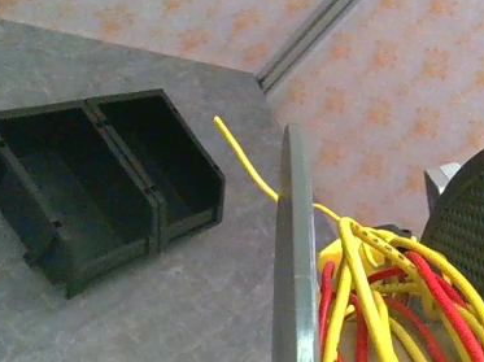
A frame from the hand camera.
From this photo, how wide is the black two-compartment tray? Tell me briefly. About 24.0cm.
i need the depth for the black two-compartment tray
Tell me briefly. Approximately 57.0cm.
